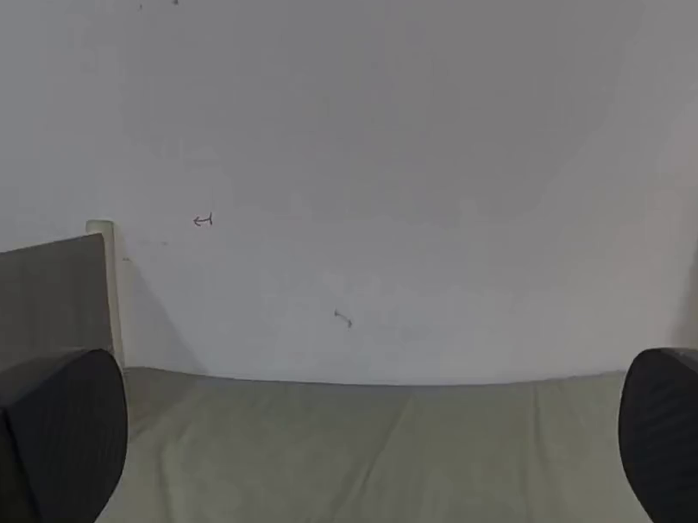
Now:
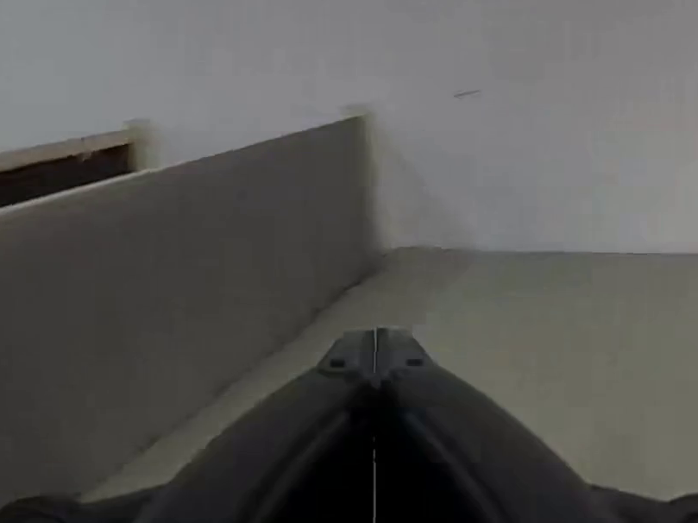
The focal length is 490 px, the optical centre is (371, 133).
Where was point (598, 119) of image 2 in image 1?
[329, 254]
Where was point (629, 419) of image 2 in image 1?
out of view
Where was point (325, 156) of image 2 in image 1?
[53, 271]
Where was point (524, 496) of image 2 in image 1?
on the gripper
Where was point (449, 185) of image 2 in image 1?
[186, 307]
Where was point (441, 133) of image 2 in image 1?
[178, 256]
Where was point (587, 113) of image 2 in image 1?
[319, 247]
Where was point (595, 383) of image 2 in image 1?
[281, 521]
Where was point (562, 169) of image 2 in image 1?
[293, 300]
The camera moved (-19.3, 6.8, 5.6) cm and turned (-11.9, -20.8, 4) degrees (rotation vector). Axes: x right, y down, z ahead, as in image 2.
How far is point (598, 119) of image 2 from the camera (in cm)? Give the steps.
In image 1: (329, 254)
Lens distortion: too large to triangulate
Estimated depth ~ 102.7 cm
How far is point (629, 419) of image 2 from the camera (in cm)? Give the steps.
In image 1: out of view, so can't triangulate
Estimated depth ~ 51.1 cm
